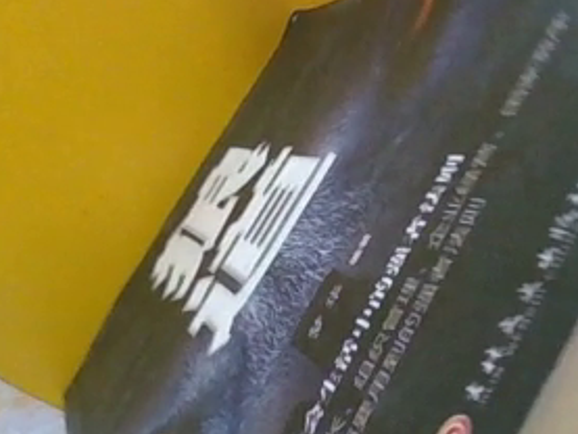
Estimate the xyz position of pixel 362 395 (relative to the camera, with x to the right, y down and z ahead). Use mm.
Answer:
(9, 22, 100)

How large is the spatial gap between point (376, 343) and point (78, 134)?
16.9 cm

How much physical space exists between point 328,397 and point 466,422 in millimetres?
34

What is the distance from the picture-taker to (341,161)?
0.496 ft

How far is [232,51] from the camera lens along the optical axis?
26.3 centimetres

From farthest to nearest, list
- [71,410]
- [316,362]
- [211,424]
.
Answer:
1. [71,410]
2. [211,424]
3. [316,362]

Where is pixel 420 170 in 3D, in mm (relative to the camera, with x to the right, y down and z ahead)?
(19, -7, 118)

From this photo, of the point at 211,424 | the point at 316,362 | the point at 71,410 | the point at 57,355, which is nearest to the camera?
the point at 316,362

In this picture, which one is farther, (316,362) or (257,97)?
(257,97)

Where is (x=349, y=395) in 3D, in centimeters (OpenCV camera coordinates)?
(0.8, 2.3, 10.3)

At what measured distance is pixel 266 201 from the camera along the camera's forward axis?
180mm

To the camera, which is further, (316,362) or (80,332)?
(80,332)

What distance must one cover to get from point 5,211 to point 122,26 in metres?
0.06

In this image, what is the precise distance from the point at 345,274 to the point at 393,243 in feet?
0.04

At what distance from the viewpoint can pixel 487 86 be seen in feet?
0.36

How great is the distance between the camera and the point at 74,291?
0.26 metres

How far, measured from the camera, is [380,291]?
11.0 cm

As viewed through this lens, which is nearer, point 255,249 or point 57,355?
point 255,249

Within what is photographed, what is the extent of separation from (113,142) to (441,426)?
0.19 m

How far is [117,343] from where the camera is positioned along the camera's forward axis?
0.761 feet

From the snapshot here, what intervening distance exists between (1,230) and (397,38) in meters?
0.14

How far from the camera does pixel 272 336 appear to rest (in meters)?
0.14

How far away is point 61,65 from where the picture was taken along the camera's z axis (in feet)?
0.81
